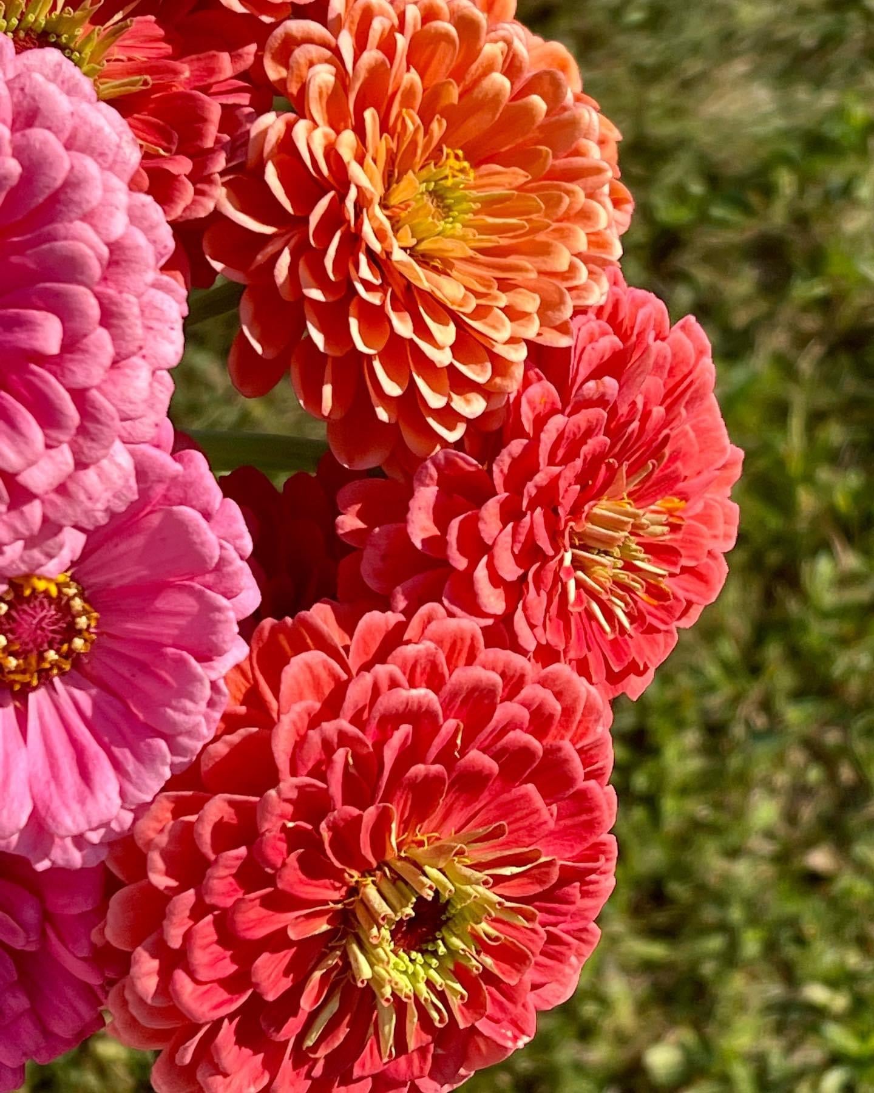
> Check if the flower center at column 415, row 936 is closer to camera than the surface at column 77, row 156. (Y/N)
N.
> what is distance between the surface at column 123, row 249 and the flower center at column 415, row 936
Approximately 13.6 centimetres.
> Where along the depth axis is the surface at column 591, row 235, counting from the camera?
I'd say 35.5 centimetres.
> Please report the distance between the lens and the surface at column 383, row 504.
Estimated at 35.0 centimetres.
> Say the depth of the surface at column 123, row 249.
Depth: 29.4 centimetres.
> How far apart, point to point, are the surface at column 591, row 235 and the surface at column 383, row 504?
approx 6.5 centimetres
